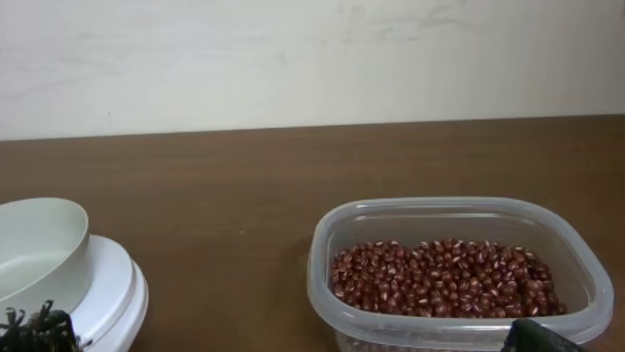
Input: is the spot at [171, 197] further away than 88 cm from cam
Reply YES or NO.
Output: NO
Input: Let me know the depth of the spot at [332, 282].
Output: 27.9 cm
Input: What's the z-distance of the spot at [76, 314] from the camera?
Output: 28.3 cm
